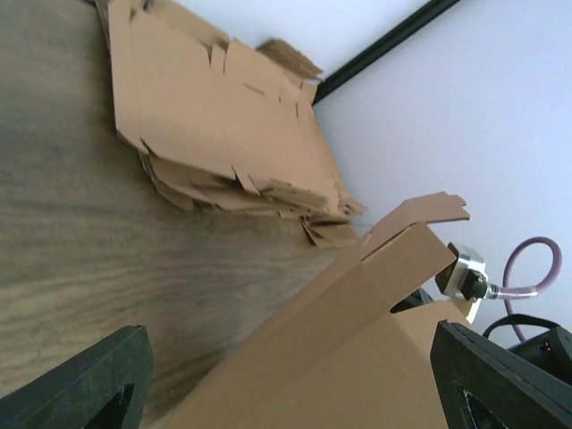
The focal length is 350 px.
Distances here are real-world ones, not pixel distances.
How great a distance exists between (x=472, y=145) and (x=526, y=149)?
0.10 metres

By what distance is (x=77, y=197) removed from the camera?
0.32 metres

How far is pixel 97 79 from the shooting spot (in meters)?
0.41

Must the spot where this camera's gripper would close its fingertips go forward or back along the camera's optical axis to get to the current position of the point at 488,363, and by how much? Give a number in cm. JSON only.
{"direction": "back", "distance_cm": 2.2}

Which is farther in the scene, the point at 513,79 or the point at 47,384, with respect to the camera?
the point at 513,79

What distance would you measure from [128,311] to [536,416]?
1.048 feet

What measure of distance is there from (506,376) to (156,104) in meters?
0.45

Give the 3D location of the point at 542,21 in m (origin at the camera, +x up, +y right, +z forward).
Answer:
(0.375, 0.482, 0.661)

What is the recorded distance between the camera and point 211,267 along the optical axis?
1.371ft

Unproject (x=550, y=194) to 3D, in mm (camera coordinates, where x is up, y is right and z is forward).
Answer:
(43, 487, 647)

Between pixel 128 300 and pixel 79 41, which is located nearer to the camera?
pixel 128 300

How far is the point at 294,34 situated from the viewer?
69.6 centimetres

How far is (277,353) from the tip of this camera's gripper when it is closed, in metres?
0.11

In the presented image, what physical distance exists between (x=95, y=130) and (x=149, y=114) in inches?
2.54

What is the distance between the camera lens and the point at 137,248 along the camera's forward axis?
34.9 cm

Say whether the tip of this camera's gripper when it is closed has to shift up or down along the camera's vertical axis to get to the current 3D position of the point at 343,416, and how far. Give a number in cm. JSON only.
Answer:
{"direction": "down", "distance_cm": 7.1}

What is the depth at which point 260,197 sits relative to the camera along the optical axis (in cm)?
50.9

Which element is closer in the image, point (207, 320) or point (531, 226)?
point (207, 320)

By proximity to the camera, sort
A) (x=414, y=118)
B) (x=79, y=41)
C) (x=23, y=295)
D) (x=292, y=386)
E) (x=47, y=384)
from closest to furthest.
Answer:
(x=47, y=384), (x=292, y=386), (x=23, y=295), (x=79, y=41), (x=414, y=118)

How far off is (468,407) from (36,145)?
0.37 metres

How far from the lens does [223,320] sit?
39.7cm

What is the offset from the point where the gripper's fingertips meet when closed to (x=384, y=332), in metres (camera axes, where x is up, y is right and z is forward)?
(-0.024, 0.048, 0.083)

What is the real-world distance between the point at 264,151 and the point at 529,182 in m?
0.51

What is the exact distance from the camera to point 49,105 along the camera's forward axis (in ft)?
1.12

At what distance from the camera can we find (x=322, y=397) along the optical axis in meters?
0.19

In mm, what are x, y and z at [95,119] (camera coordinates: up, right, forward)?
(107, -212, 378)

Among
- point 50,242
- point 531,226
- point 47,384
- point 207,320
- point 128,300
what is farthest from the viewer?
point 531,226
